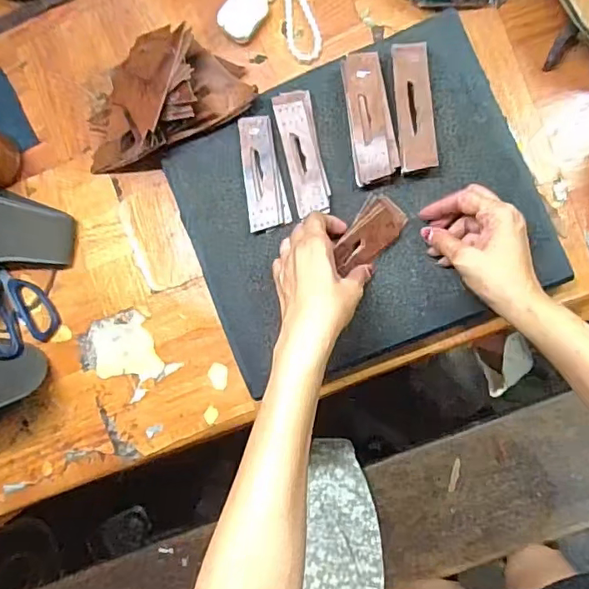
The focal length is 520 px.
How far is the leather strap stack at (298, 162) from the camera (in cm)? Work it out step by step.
Edge pixels: (290, 91), (316, 212)
Actual size: about 12.1 cm
Size in pixels = sqrt((316 - 290)^2 + (212 - 91)^2) = 124 px
Distance = focal length * actual size / size in pixels = 520 * 12.1 / 124 = 50.7 cm
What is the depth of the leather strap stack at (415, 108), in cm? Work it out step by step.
Edge pixels: (407, 43), (421, 171)
Actual size: about 12.3 cm
Size in pixels = sqrt((421 - 407)^2 + (171 - 43)^2) = 129 px
Distance = focal length * actual size / size in pixels = 520 * 12.3 / 129 = 49.6 cm
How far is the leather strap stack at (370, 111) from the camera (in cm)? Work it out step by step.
Edge pixels: (362, 52), (378, 182)
Actual size: about 12.7 cm
Size in pixels = sqrt((378 - 362)^2 + (182 - 52)^2) = 131 px
Distance = focal length * actual size / size in pixels = 520 * 12.7 / 131 = 50.4 cm
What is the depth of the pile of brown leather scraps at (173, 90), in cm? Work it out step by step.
Edge pixels: (91, 167), (257, 91)
Actual size: about 18.8 cm
Size in pixels = sqrt((257 - 91)^2 + (167 - 91)^2) = 183 px
Distance = focal length * actual size / size in pixels = 520 * 18.8 / 183 = 53.4 cm
